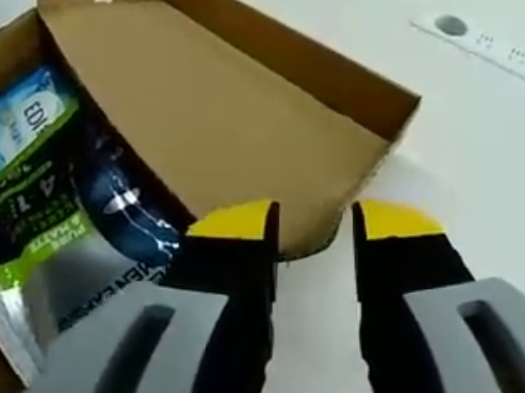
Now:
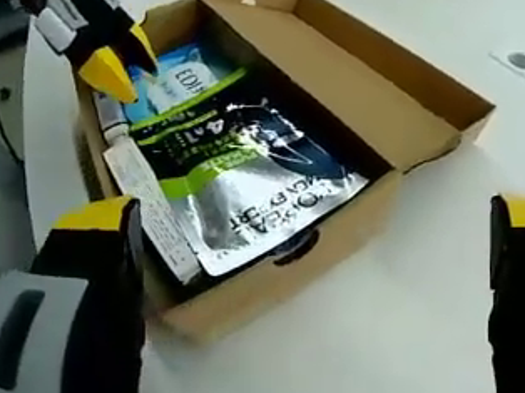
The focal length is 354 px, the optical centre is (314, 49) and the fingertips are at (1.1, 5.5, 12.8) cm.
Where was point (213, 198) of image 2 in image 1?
[45, 289]
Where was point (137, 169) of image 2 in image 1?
out of view
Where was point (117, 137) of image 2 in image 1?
out of view
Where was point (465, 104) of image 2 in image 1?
[383, 100]
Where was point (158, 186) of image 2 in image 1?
out of view
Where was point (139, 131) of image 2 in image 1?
out of view
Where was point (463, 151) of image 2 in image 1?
[389, 166]
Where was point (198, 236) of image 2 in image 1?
[32, 340]
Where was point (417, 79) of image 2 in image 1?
[320, 74]
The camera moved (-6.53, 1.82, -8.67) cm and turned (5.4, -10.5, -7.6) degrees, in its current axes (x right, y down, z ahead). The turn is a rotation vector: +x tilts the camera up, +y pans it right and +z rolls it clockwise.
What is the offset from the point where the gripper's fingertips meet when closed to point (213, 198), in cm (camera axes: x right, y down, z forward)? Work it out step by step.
In image 1: (45, 289)
Lens distortion: too large to triangulate
Depth: about 20.0 cm
Right of the camera: about -6.3 cm
Down from the camera: about 9.3 cm
Offset = (right, down, depth) - fingertips = (-6.3, 9.3, 20.0) - (1.1, 5.5, 12.8) = (-7.4, 3.8, 7.2) cm
Would closing now pinch that exact spot? no
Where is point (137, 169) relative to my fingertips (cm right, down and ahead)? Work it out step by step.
In image 1: out of view, so can't triangulate
Depth: about 21.3 cm
Right of the camera: about -12.2 cm
Down from the camera: about 8.3 cm
Offset = (right, down, depth) - fingertips = (-12.2, 8.3, 21.3) - (1.1, 5.5, 12.8) = (-13.3, 2.8, 8.5) cm
Would closing now pinch that exact spot? no
